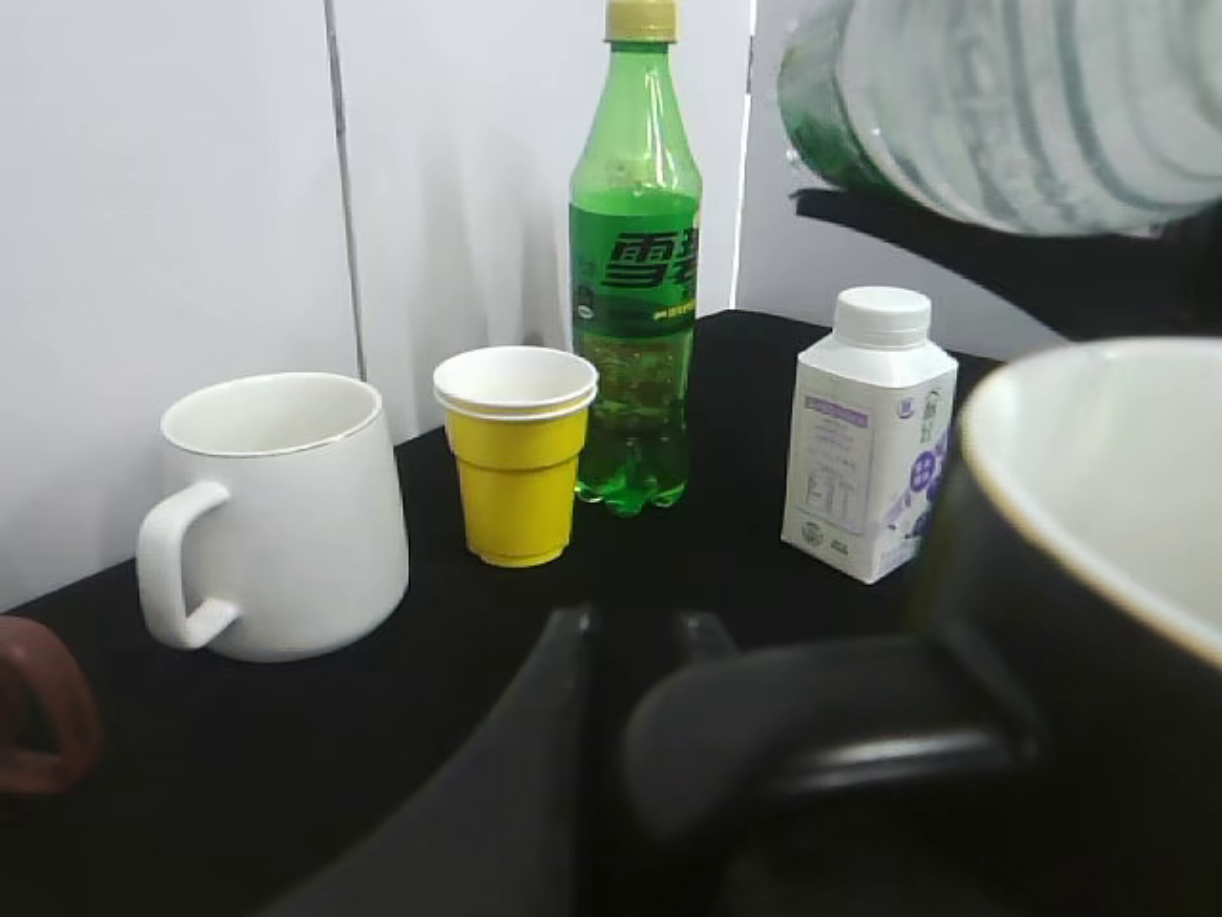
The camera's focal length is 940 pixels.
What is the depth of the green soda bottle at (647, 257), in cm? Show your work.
Physical span ~ 5.8 cm
Edges: (571, 257), (695, 257)
Span in pixels = 695 - 571 = 124 px
Depth = focal length * physical span / span in pixels = 940 * 5.8 / 124 = 44.0 cm
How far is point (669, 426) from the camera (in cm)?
46.9
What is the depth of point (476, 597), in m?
0.400
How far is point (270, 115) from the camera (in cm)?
43.3
